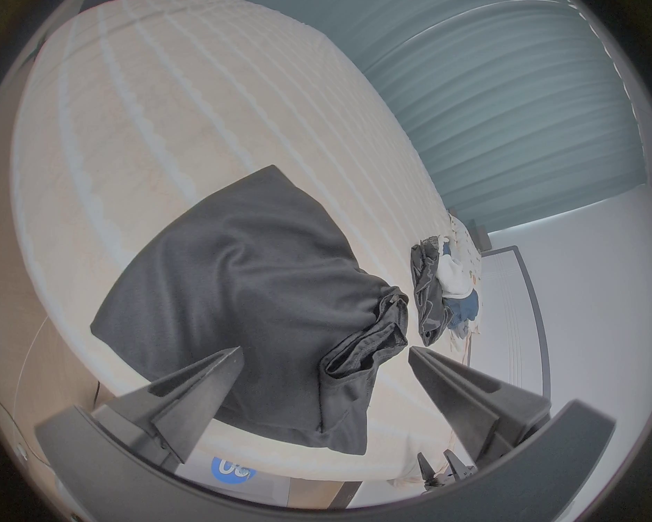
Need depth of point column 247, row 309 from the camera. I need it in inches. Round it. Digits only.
5
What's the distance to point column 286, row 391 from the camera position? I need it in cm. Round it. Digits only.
13
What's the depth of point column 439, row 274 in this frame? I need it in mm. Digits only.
409
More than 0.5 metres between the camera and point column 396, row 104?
yep
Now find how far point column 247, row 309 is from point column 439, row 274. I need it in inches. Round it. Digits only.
18
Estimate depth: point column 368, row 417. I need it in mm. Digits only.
212
